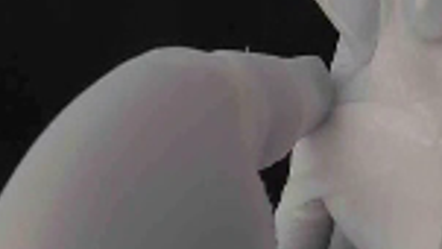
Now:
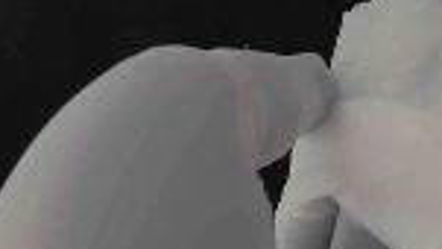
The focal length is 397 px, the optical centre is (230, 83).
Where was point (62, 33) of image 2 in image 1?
out of view
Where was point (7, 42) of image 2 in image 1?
out of view
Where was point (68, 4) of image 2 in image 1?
out of view
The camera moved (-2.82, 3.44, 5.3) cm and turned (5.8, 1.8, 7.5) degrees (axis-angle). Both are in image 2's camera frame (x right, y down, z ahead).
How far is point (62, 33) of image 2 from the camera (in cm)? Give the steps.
Same point in image 1: out of view, so can't triangulate
Depth by eye: about 77.8 cm
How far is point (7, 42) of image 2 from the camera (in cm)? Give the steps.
Same point in image 1: out of view, so can't triangulate
Depth by eye: about 80.3 cm
